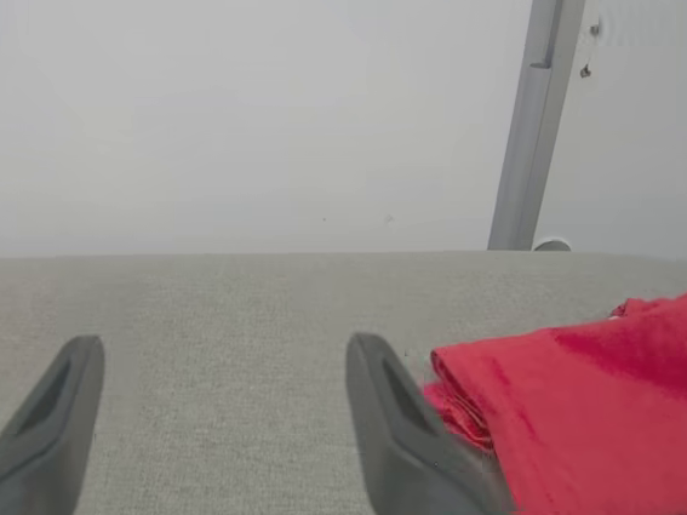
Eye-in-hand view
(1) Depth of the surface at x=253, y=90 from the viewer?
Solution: 576 mm
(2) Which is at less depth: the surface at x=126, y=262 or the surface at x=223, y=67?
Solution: the surface at x=126, y=262
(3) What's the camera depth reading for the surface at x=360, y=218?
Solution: 658 mm
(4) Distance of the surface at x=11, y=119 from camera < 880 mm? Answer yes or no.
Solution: yes
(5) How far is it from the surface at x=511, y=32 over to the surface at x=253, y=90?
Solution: 244 mm
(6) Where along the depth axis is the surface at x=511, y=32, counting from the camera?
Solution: 594 mm
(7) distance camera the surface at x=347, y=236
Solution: 665 mm
